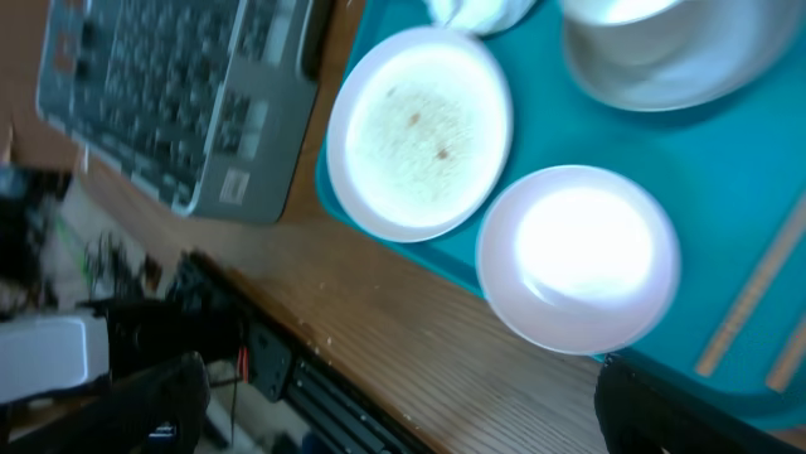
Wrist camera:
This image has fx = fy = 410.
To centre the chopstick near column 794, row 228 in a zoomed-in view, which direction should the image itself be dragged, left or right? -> left
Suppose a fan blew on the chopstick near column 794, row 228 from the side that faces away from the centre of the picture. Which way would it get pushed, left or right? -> left
